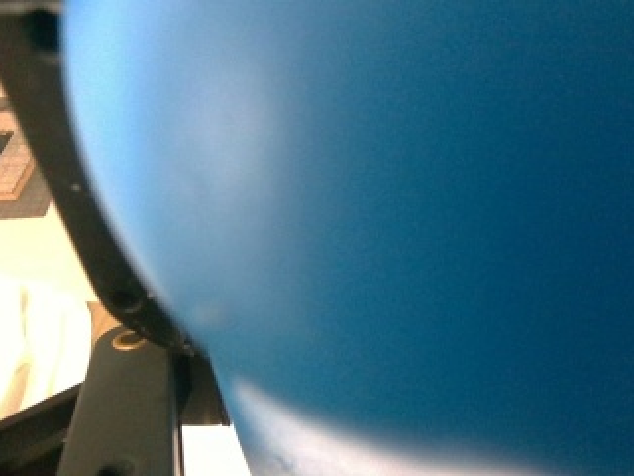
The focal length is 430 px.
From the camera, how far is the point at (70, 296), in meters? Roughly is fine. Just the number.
0.43
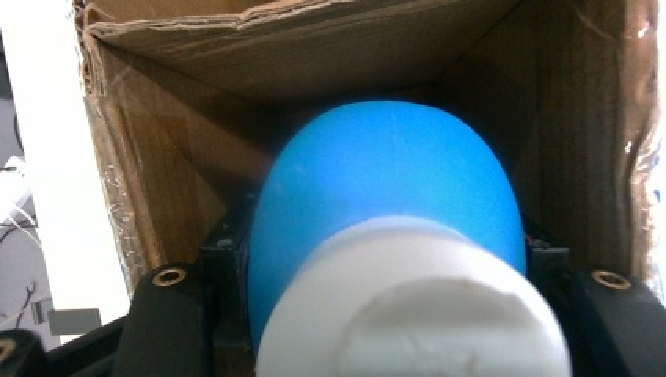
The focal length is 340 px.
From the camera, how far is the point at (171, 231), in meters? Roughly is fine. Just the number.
0.08
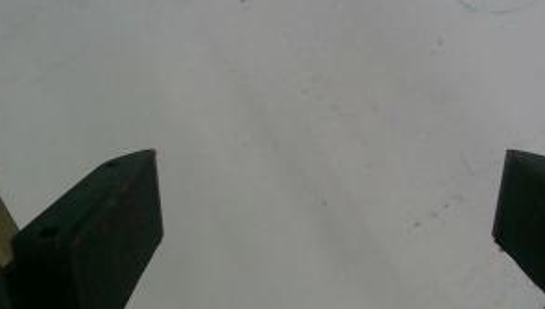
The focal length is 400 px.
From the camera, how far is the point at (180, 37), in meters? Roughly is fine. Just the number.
0.25
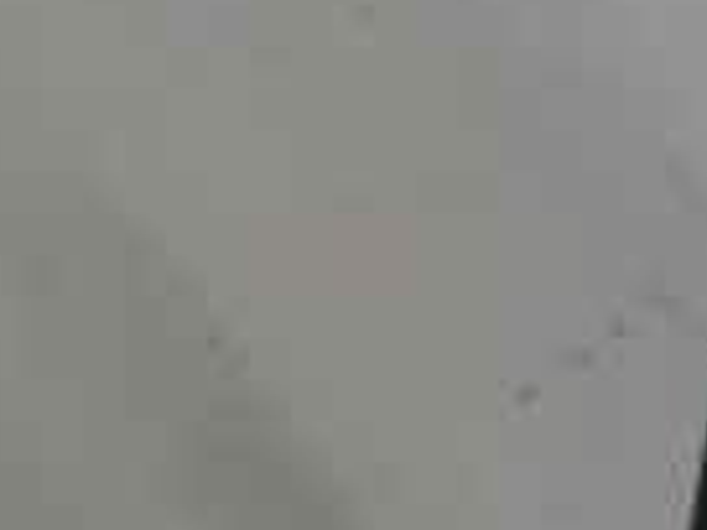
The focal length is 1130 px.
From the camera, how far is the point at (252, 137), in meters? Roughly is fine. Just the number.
0.21
